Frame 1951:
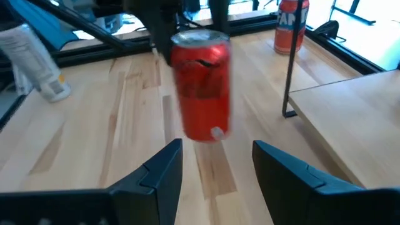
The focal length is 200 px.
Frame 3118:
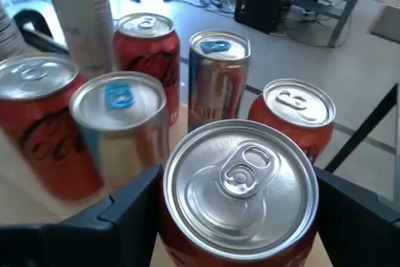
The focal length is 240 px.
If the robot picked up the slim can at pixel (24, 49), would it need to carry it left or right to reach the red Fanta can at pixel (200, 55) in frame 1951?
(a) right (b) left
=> (a) right
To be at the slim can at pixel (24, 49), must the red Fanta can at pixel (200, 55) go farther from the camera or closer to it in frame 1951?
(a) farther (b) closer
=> (a) farther
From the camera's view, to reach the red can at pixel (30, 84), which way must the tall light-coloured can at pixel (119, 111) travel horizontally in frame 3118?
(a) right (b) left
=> (b) left
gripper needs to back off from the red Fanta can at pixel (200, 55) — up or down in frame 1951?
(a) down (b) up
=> (a) down
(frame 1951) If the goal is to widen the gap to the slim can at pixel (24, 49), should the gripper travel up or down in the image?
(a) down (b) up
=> (a) down
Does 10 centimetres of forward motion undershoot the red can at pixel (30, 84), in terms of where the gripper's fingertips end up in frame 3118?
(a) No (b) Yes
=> (a) No
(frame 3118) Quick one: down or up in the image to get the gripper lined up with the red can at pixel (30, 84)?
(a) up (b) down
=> (a) up
